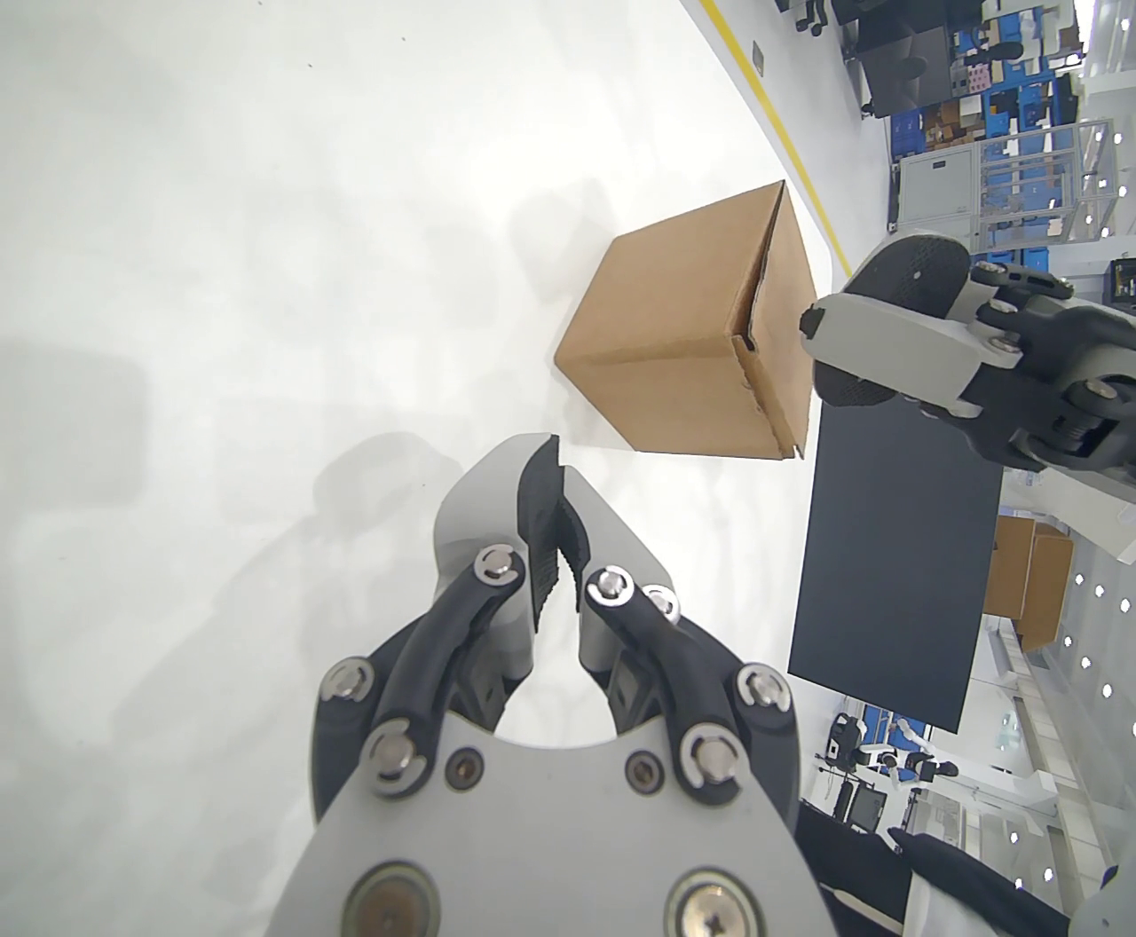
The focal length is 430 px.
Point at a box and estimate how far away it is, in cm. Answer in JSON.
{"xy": [680, 342], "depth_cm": 14.7}
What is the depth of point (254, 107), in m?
0.102
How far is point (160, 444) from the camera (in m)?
0.096
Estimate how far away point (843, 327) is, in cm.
12.5
